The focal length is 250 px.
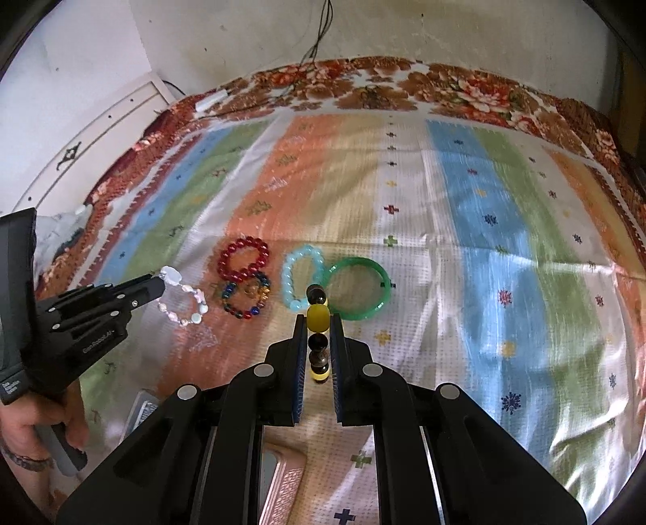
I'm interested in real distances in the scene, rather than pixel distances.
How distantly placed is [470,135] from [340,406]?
1.918 feet

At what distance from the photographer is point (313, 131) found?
485 mm

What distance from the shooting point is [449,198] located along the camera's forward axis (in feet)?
1.026

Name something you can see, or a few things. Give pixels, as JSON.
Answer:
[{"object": "white stone bracelet", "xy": [183, 300]}, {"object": "multicoloured bead bracelet", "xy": [246, 297]}]

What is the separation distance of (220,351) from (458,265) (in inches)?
10.87

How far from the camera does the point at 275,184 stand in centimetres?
39.4

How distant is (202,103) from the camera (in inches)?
30.24

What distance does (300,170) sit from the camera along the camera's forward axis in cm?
40.7

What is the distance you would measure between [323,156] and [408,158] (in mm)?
152

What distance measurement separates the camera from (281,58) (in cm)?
71.6

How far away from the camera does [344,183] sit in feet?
1.191

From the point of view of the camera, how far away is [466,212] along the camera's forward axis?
0.958 feet

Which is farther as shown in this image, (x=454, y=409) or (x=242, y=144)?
(x=242, y=144)

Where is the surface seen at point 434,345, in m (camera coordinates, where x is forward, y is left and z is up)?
(0.208, -0.106, -0.076)

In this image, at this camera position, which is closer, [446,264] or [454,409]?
[454,409]

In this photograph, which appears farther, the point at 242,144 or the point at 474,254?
the point at 242,144

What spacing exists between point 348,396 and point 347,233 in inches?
9.69

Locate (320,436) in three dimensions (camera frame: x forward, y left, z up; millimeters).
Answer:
(175, 1, -146)
